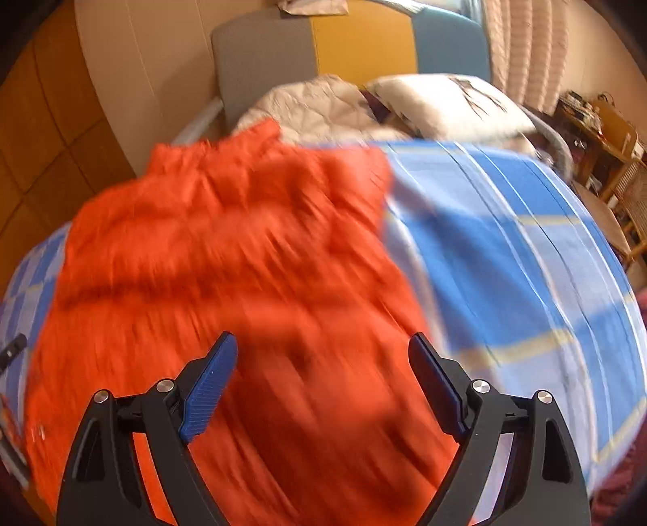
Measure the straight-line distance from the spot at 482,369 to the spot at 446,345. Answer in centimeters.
I'd say 3.9 centimeters.

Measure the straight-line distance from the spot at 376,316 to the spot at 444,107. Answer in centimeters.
I'd say 61.3 centimeters.

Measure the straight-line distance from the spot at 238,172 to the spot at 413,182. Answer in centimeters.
I'd say 21.4 centimeters.

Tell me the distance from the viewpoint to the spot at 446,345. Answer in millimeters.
Estimated at 176 millimeters.

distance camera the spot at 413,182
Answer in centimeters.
Around 29.4 centimeters.

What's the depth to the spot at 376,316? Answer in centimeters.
It's 15.5 centimeters away.

